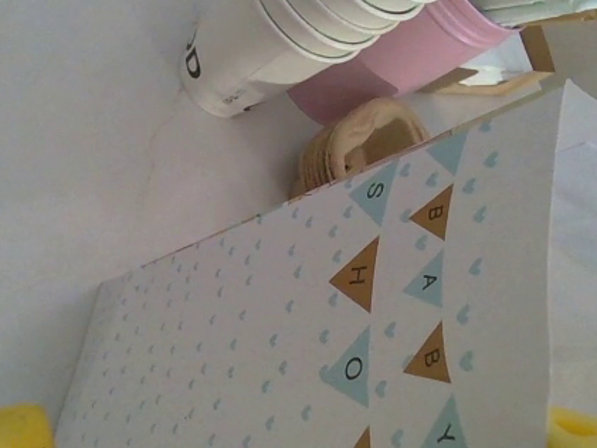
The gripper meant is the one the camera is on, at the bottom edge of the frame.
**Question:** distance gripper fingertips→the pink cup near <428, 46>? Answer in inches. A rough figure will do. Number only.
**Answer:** 13

